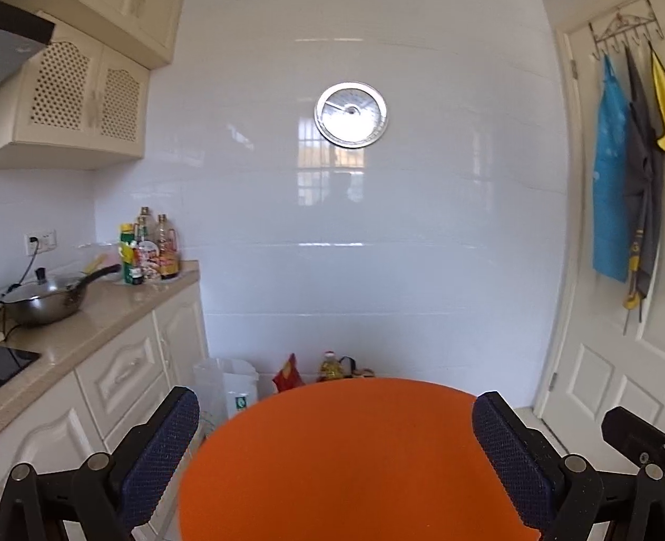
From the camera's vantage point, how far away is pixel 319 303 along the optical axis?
149.0cm

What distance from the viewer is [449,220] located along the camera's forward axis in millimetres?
1396

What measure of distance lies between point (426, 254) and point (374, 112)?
0.659 m

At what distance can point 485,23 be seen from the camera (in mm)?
1174

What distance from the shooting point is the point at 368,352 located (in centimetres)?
154.3

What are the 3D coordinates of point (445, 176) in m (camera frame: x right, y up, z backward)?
(0.490, 0.410, -1.354)

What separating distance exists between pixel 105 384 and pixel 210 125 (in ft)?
3.715

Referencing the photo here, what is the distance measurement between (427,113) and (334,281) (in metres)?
0.853

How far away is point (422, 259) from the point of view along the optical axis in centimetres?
143.7

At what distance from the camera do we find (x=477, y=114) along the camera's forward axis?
4.212 feet

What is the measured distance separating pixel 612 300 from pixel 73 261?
225.8 cm

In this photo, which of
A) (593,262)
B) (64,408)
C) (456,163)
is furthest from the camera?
(456,163)

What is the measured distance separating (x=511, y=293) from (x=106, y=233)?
204.6 cm

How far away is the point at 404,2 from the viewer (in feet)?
3.837

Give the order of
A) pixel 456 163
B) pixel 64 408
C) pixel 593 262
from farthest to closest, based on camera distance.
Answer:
pixel 456 163 → pixel 593 262 → pixel 64 408

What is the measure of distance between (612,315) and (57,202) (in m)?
2.283

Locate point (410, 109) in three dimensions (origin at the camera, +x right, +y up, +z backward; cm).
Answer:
(33.3, 69.7, -129.3)

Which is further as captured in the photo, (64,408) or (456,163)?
(456,163)

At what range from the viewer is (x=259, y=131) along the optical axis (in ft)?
4.330

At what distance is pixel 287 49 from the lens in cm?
123.3

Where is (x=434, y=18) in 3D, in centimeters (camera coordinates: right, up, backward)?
(47.5, 119.4, -118.3)

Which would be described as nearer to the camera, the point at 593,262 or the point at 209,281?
the point at 593,262

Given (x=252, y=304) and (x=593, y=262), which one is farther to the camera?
(x=252, y=304)
